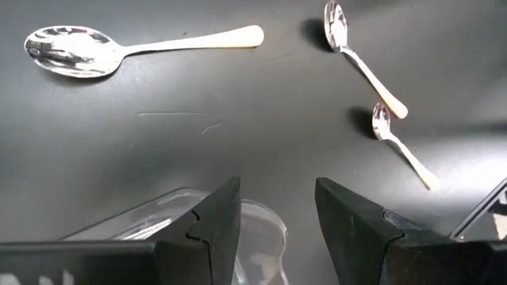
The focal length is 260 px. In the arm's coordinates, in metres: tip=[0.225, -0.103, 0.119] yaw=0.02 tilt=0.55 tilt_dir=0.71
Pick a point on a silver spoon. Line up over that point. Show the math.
Silver spoon: pixel (381, 119)
Where the gripper would land: (205, 165)
Gap right in the image ≈ 0.195 m
Gap up in the image ≈ 0.046 m
Image right, in the arm's axes = (cos(yaw), sin(yaw)) = (cos(0.02), sin(0.02)) = (1.000, 0.020)
Image up, in the arm's axes = (-sin(yaw), cos(yaw)) = (-0.020, 1.000)
Move = gap right × image right + gap up × image up = 0.195 × (1.000, 0.020) + 0.046 × (-0.020, 1.000) = (0.194, 0.050) m
Goal = tip + move = (0.225, -0.103) + (0.194, 0.050) = (0.419, -0.053) m
Distance to move = √(0.194² + 0.050²) = 0.200 m
Lined up before the move (within 0.02 m)? 0.200 ≥ 0.02, so no
